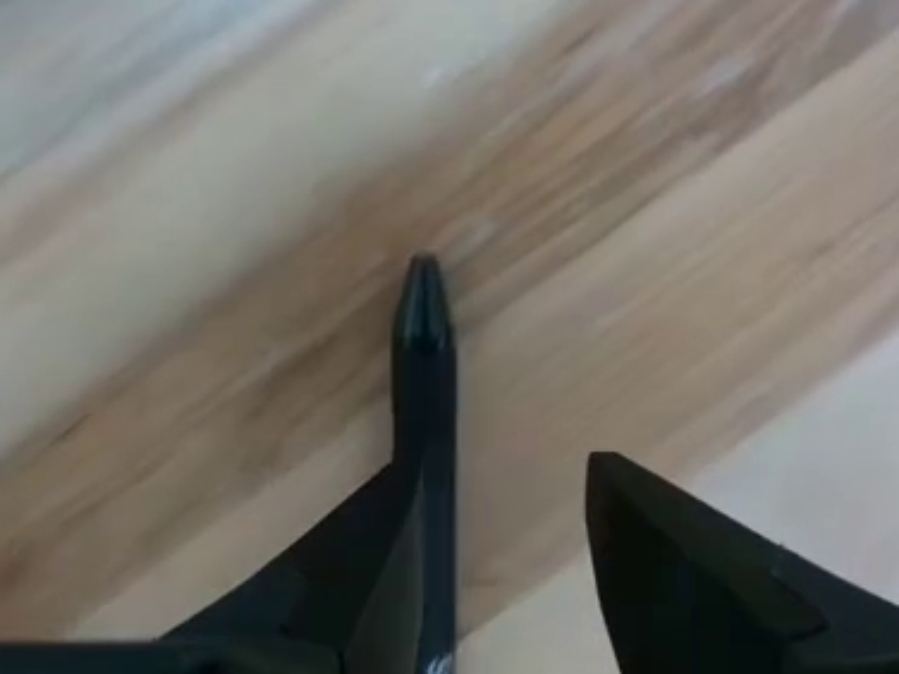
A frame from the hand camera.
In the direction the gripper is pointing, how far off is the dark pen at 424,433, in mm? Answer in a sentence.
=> The fingertips would draw level with the dark pen at 424,433 after a forward move of 11 millimetres.
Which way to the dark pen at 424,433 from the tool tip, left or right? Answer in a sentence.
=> The dark pen at 424,433 is positioned to the gripper's left.
